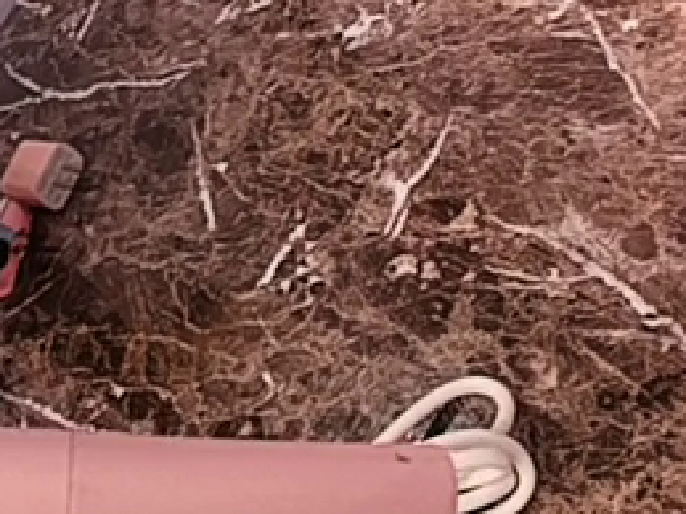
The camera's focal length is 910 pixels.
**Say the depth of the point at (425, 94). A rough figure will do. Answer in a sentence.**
Measured from the camera, the point at (425, 94) is 46 centimeters away.

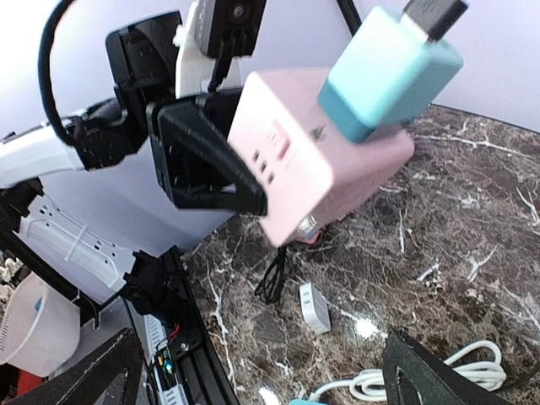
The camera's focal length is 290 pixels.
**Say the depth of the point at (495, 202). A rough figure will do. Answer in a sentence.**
Measured from the camera, the point at (495, 202) is 35 centimeters away.

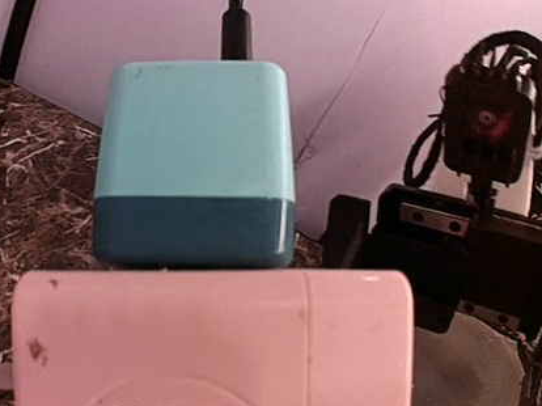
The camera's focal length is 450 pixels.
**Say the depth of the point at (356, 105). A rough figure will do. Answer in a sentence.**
Measured from the camera, the point at (356, 105) is 78 centimeters away.

